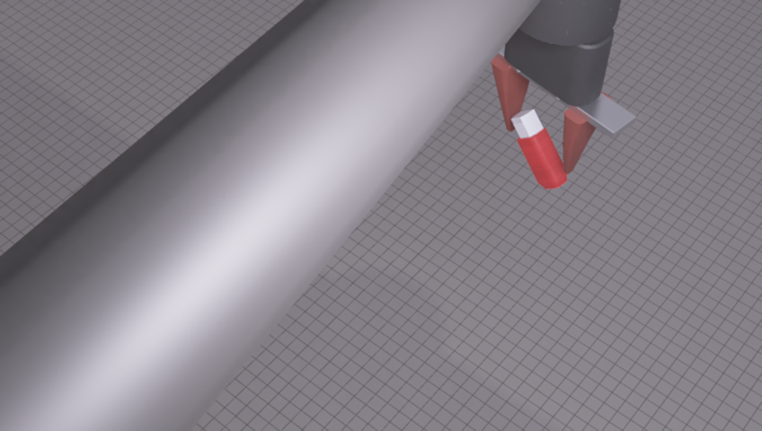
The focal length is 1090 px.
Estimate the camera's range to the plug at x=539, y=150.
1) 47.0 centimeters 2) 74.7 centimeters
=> 2
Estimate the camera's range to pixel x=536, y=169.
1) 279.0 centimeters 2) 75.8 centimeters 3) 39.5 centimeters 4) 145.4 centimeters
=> 2
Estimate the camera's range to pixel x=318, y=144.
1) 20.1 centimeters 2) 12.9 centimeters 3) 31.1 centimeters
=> 3
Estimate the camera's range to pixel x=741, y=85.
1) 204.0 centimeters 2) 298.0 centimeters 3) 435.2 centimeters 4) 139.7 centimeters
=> 1
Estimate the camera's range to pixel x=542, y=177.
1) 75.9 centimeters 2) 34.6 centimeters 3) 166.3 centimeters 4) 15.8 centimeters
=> 1
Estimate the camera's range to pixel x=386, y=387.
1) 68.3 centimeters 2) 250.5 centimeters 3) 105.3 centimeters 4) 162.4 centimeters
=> 4
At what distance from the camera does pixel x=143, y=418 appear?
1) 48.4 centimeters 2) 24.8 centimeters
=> 2
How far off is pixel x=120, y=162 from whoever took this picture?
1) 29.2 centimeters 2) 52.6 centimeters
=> 1
